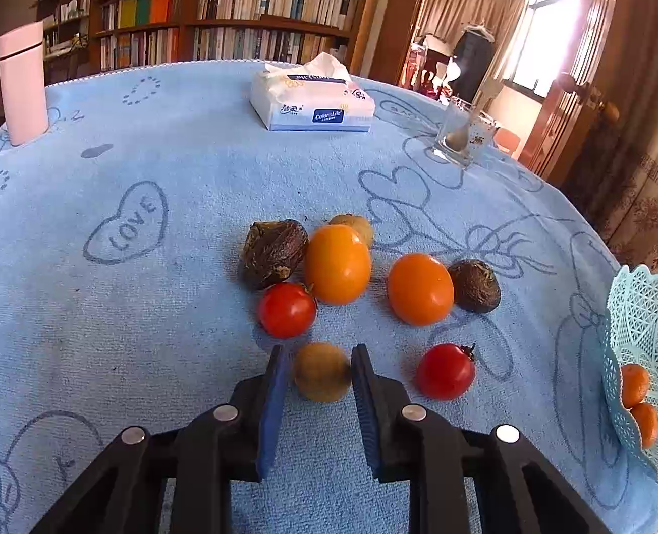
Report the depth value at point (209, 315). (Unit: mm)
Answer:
Its depth is about 147 mm.
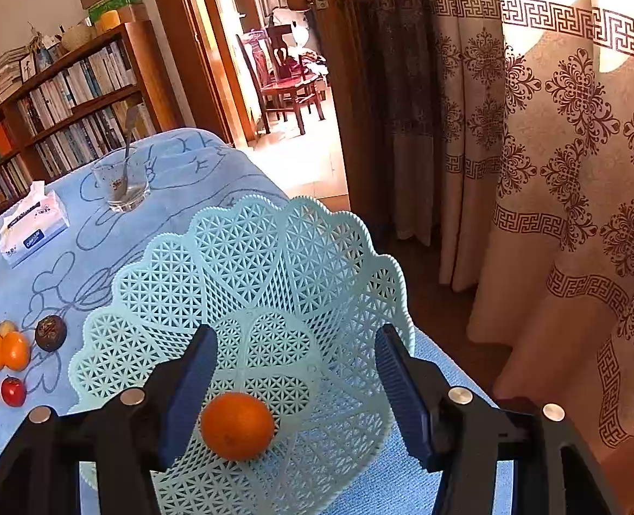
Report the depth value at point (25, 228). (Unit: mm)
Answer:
Its depth is about 357 mm.
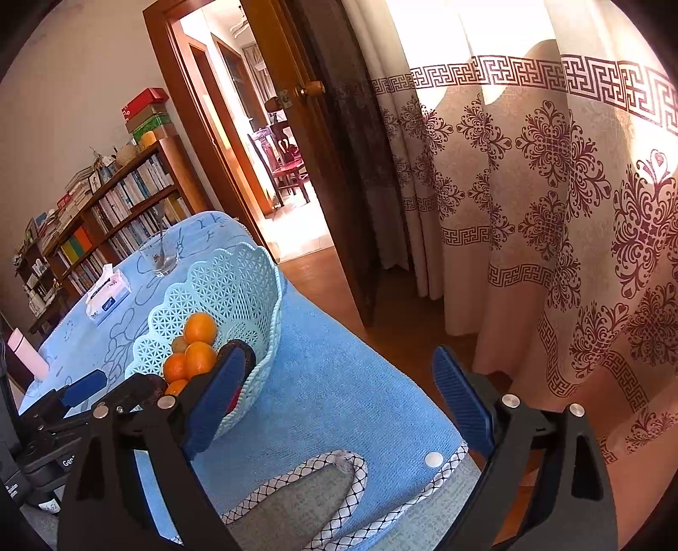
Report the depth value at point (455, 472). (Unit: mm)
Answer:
Its depth is about 114 mm.
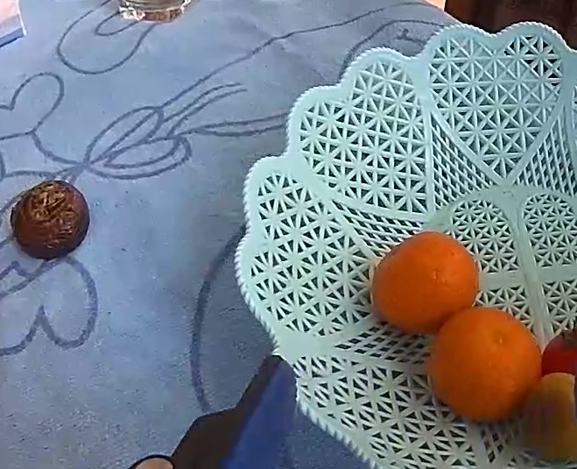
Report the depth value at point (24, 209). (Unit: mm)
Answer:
Its depth is about 228 mm.
